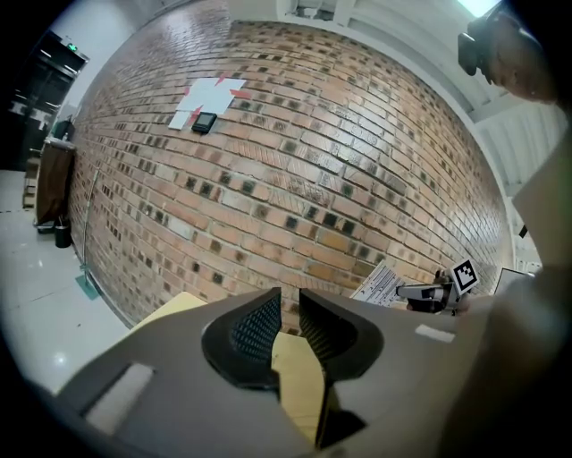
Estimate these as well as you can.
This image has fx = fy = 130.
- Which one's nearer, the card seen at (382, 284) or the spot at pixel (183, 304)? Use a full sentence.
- Of the spot at pixel (183, 304) and the card seen at (382, 284), the one nearer the lens is the card seen at (382, 284).
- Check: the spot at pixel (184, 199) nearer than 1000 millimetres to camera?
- yes
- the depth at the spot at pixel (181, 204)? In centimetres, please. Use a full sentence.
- From the lens, the spot at pixel (181, 204) is about 44 centimetres away.
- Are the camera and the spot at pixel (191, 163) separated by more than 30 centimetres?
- yes
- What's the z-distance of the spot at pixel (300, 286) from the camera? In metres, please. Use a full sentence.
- The spot at pixel (300, 286) sits 0.47 metres from the camera.
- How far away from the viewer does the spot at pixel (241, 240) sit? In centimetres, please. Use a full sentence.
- Seen from the camera, the spot at pixel (241, 240) lies at a depth of 46 centimetres.
